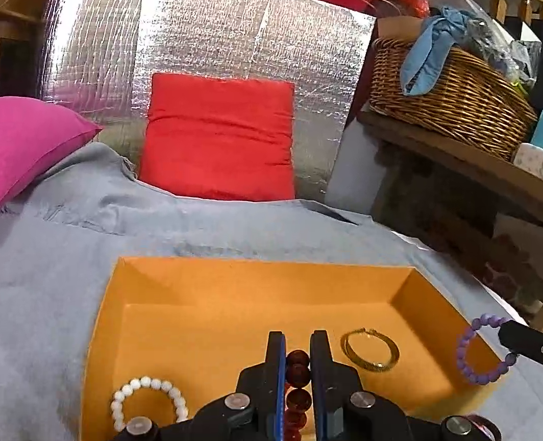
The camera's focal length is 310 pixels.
In this photo, does the red cushion lie less than 200 cm from the point the shot was taken from? True or false?
=> true
How far back from the lens is the spot at (464, 220)?
=> about 86.0 cm
Find the open orange box. Give the pixel, then the depth in cm.
=> (171, 282), 30.7 cm
Which is nearer in depth, the wooden shelf located at (497, 175) or the spot at (33, 180)?
=> the spot at (33, 180)
